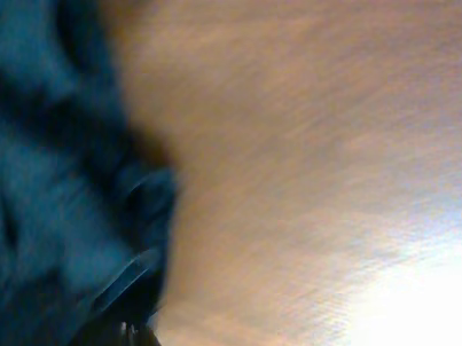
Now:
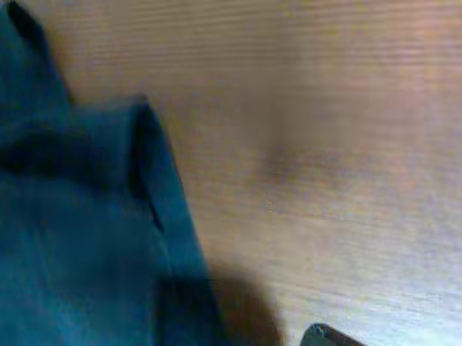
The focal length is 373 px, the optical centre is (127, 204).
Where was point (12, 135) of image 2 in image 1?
out of view
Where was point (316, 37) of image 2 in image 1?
out of view
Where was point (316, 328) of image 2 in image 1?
on the gripper
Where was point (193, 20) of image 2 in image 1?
out of view
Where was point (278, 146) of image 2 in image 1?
out of view
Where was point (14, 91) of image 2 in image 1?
out of view
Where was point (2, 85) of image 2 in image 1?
out of view
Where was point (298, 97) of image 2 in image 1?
out of view
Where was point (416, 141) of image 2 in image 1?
out of view
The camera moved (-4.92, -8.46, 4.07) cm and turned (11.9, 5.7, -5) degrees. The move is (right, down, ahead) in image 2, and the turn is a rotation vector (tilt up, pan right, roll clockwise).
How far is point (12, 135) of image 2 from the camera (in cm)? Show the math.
Same point in image 1: out of view, so can't triangulate
Depth by eye ≈ 17.8 cm
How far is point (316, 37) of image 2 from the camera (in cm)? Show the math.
Same point in image 1: out of view, so can't triangulate
Depth by eye ≈ 12.8 cm
